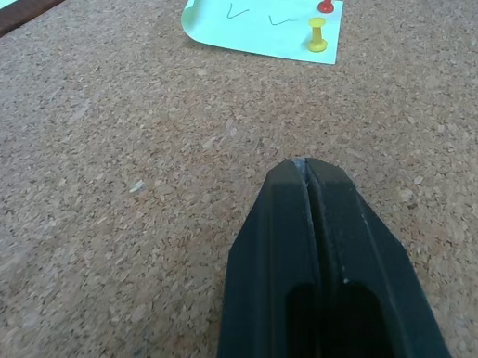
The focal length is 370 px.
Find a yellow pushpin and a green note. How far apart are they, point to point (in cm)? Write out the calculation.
Yellow pushpin: at (317, 44), depth ~ 15.1 cm
Green note: at (228, 15), depth ~ 16.9 cm
Gap in the image plane ~ 4.3 cm
Depth gap = 16.9 - 15.1 = 1.8 cm
Straight-line distance = sqrt(gap in the image plane**2 + depth gap**2) = sqrt(4.3**2 + 1.8**2) = 4.7 cm
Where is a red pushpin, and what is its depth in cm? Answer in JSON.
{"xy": [325, 7], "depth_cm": 16.9}
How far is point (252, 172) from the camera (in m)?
0.11
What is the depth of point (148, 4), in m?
0.18
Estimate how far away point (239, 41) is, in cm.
15.4
